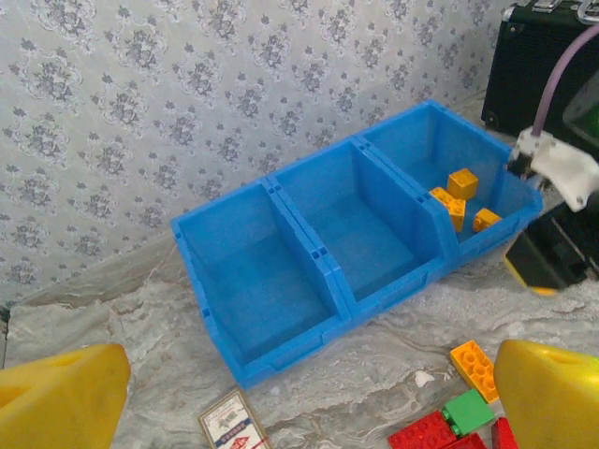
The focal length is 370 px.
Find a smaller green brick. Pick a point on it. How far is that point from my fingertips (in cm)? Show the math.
Where the fingertips would meet: pixel (309, 363), depth ~ 9.3 cm
Smaller green brick: pixel (466, 412), depth ~ 37.4 cm
Ahead = object depth - fingertip depth = 37.4 - 9.3 = 28.1 cm
Right of the fingertips ~ 16.6 cm
Down from the fingertips ~ 15.8 cm
Distance = sqrt(ahead**2 + right**2 + down**2) = sqrt(28.1**2 + 16.6**2 + 15.8**2) = 36.3 cm
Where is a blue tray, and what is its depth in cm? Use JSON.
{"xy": [321, 245], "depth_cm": 44.6}
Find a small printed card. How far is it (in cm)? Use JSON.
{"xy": [229, 425], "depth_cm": 42.0}
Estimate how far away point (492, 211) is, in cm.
57.4
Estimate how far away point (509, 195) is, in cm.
53.0
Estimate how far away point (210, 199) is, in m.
0.683
